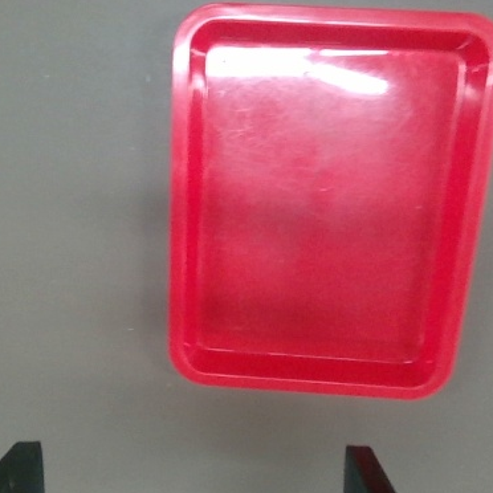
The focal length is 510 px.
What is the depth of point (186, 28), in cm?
40.5
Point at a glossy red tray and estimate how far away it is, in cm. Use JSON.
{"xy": [337, 129], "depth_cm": 44.7}
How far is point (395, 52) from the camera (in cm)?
42.6
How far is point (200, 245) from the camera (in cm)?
48.3
